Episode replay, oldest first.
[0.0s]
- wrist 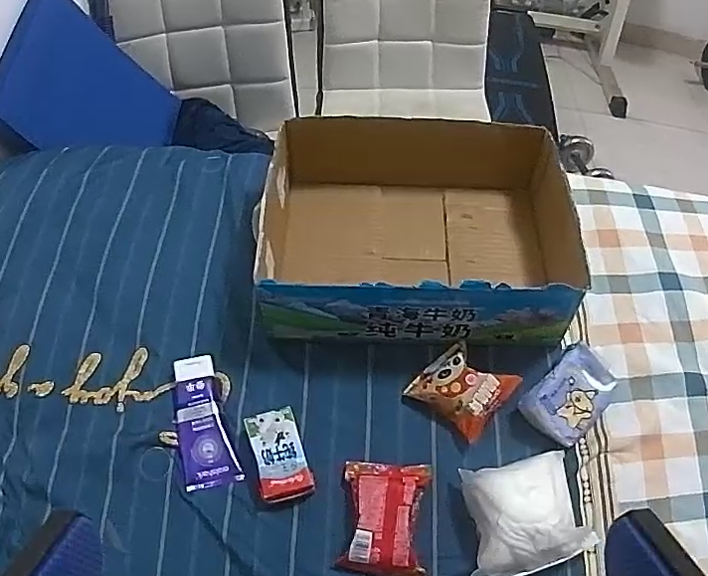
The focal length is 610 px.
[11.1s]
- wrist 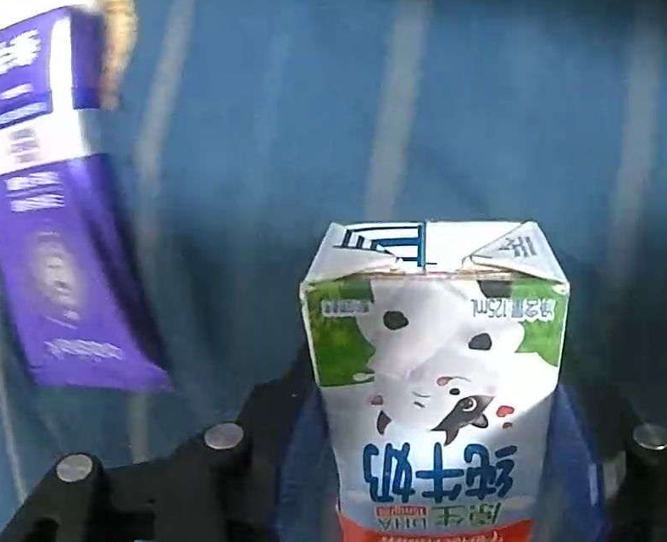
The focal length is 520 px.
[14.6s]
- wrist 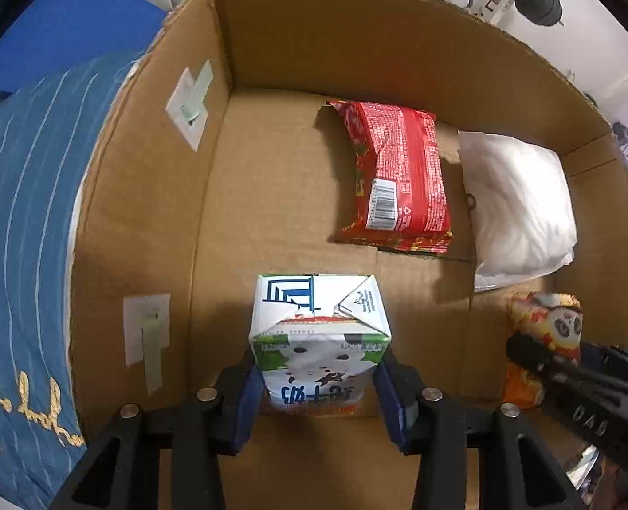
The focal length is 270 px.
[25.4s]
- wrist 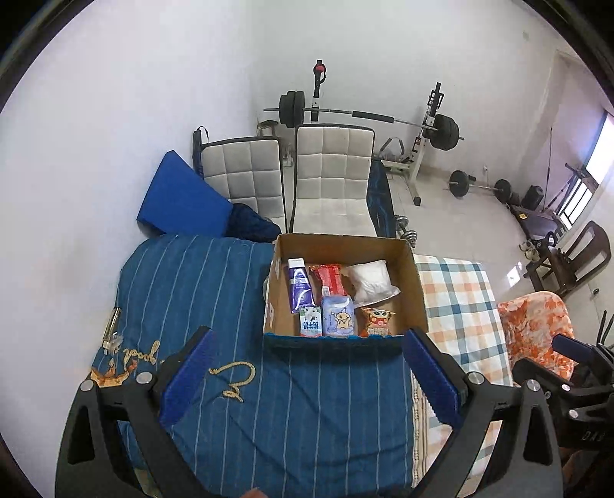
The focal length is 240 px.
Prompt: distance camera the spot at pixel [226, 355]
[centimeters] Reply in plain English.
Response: I'd say 48.0 cm.

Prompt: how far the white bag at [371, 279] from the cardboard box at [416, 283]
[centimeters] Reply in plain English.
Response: About 10.9 cm, straight-line.

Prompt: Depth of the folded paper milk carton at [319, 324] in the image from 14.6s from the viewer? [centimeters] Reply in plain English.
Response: 8.9 cm, roughly.

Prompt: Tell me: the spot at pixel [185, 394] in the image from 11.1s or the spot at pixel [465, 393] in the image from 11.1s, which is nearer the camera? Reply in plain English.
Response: The spot at pixel [465, 393] in the image from 11.1s.

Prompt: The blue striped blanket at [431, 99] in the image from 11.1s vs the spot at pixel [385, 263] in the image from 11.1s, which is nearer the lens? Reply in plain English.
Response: The spot at pixel [385, 263] in the image from 11.1s, it seems.

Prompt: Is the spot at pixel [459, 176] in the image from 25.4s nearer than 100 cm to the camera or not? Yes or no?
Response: no

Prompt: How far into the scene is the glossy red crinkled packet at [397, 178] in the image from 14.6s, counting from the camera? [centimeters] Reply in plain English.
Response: Roughly 14.8 cm from the viewpoint.

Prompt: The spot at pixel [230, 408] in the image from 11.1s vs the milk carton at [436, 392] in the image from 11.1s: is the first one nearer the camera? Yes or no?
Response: no

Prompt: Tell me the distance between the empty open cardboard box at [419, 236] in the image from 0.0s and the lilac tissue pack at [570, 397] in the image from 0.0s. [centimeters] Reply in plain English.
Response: Straight line: 27.3 cm.

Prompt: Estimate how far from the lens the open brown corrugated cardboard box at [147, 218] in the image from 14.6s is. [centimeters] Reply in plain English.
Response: Somewhere near 10.4 cm.

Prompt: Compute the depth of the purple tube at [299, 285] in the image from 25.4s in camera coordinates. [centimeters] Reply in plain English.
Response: Its depth is about 57.4 cm.

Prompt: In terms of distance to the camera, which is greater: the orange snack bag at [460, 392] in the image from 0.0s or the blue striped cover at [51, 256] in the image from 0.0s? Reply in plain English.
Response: The blue striped cover is the more distant one.

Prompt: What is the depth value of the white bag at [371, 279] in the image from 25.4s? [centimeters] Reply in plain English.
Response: Somewhere near 55.2 cm.

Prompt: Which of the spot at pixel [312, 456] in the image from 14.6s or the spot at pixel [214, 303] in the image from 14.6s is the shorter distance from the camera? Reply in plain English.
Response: The spot at pixel [312, 456] in the image from 14.6s, it seems.

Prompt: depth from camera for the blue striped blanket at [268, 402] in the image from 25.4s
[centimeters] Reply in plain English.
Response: 42.5 cm or so.

